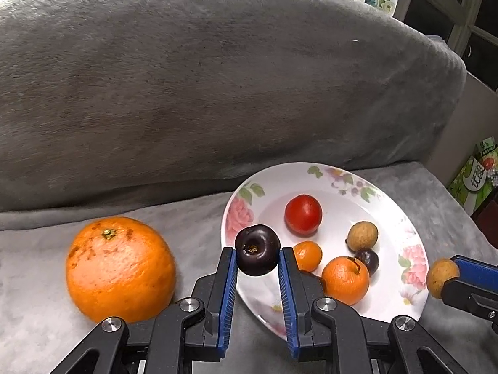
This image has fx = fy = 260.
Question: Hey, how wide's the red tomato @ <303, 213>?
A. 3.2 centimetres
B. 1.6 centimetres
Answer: A

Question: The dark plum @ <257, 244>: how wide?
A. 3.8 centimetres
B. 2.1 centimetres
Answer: B

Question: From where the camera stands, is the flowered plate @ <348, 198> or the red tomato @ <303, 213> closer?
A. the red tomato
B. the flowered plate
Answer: A

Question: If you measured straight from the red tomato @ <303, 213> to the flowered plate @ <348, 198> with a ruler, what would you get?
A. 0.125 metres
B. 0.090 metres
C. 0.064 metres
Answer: C

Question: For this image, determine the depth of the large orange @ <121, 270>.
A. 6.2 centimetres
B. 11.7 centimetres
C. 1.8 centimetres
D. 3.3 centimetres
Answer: B

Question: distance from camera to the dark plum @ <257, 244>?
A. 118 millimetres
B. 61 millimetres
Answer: A

